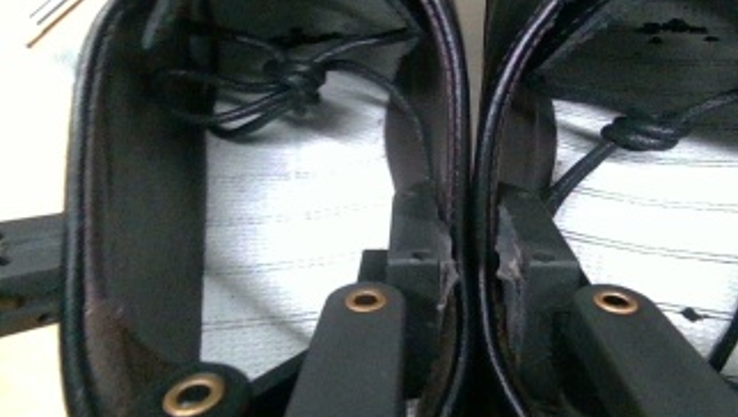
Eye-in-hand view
Quick check: how far is the spot at (8, 140) from the spot at (532, 356) (centimeters)? Number only.
30.4
Could you estimate how much farther the spot at (8, 140) is from the camera than the spot at (532, 356) (centimeters)? Number only.
20.5
What margin of depth does the spot at (723, 104) have over the spot at (551, 292) (centimeters)? Number only.
8.2
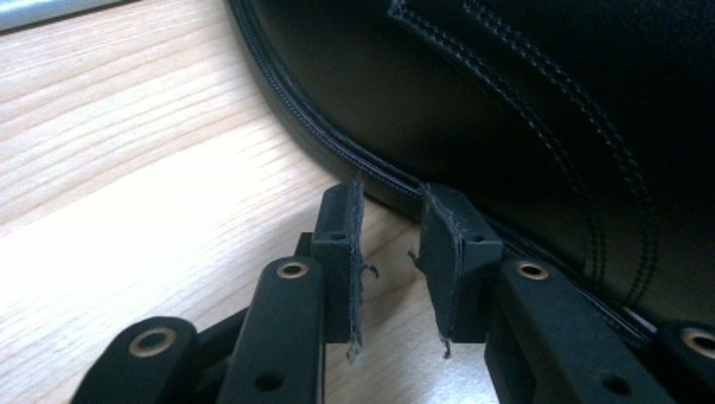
Quick check: how far is the spot at (682, 233) from the spot at (466, 295) (centimeters)? Number only.
4.5
Could you estimate how much farther the spot at (378, 100) is from the camera than the spot at (671, 100) (centimeters)? Number only.
3.1
